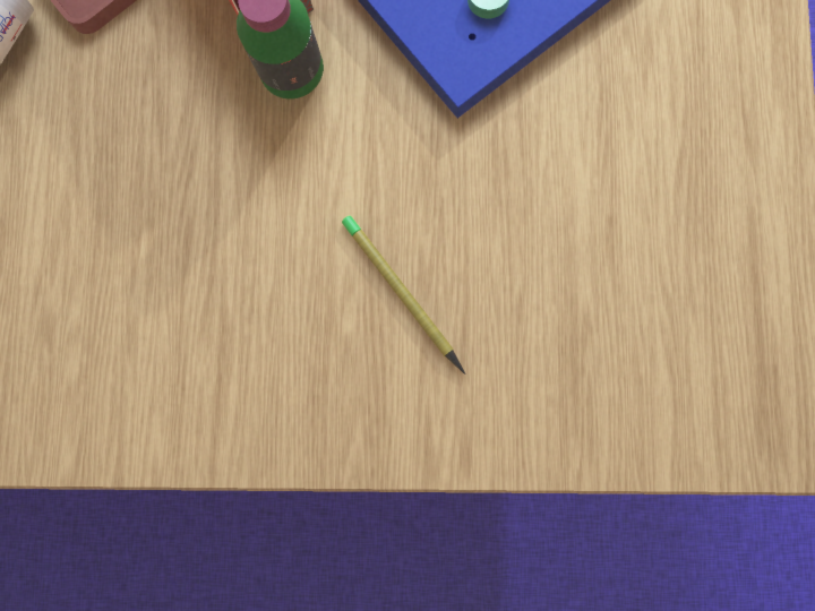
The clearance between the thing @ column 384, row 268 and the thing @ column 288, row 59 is 10 centimetres.
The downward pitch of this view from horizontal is 81°.
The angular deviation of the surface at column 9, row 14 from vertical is 11°.
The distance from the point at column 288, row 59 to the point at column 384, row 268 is 15 centimetres.
